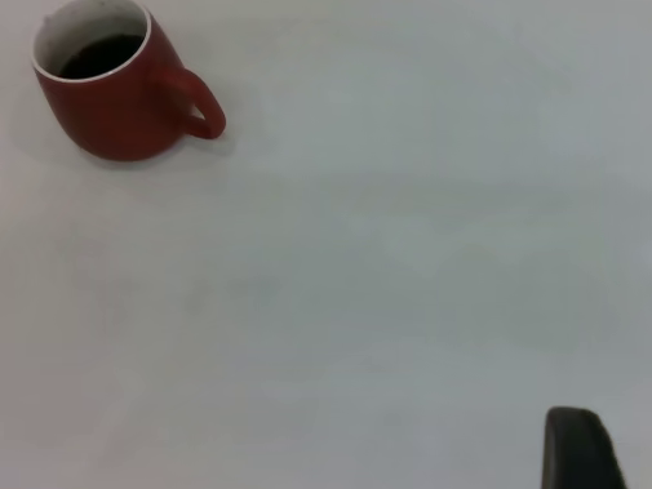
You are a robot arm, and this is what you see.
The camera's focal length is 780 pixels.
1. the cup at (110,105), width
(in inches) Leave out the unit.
3.8
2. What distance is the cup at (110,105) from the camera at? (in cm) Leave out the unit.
52.3
